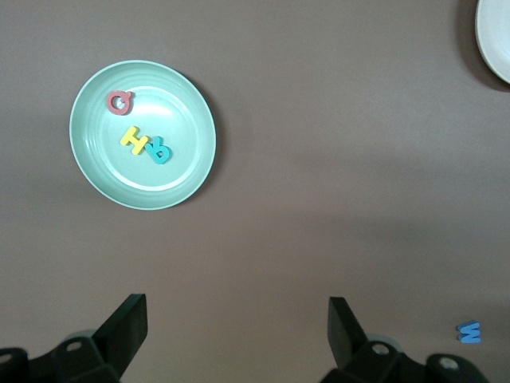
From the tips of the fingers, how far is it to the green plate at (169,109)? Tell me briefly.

The Euclidean distance from the gripper fingertips to the green plate at (169,109) is 0.333m.

